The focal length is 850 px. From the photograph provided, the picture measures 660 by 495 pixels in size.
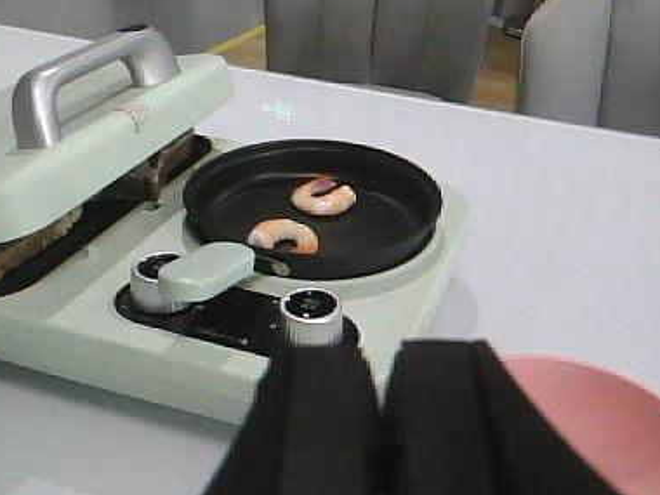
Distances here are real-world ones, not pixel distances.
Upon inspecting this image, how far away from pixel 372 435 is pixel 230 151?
19.90 inches

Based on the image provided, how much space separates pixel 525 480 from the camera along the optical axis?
8.0 cm

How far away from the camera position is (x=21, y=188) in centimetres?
43.1

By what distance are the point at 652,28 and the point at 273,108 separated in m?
0.679

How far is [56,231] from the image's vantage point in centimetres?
50.1

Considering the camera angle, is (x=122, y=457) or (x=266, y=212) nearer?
(x=122, y=457)

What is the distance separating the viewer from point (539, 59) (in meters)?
1.235

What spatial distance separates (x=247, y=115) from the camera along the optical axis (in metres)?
0.862

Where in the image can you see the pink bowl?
[627,457]

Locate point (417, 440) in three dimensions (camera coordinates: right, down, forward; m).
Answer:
(0.009, 0.020, 0.092)

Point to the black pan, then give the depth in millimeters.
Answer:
(376, 217), 565 millimeters

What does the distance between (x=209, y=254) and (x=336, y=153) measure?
0.194m

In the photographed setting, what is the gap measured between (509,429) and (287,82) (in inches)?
35.24

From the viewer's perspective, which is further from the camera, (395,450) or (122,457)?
(122,457)

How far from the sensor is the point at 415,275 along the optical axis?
0.496 meters

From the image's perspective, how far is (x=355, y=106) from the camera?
0.901 metres

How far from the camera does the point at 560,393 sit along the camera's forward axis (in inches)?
17.12

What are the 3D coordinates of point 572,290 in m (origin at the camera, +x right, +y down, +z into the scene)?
(0.171, 0.030, 0.602)

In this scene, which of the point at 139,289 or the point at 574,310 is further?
the point at 574,310
